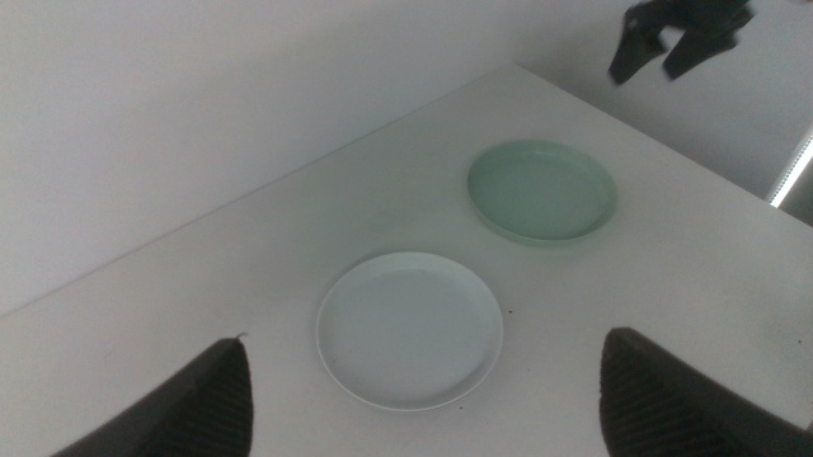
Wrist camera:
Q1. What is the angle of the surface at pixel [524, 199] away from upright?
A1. 88°

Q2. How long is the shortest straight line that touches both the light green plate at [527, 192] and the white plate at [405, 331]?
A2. 7.0 cm

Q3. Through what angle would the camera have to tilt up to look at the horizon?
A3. 46°

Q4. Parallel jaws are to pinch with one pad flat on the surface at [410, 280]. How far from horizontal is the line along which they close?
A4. 88°

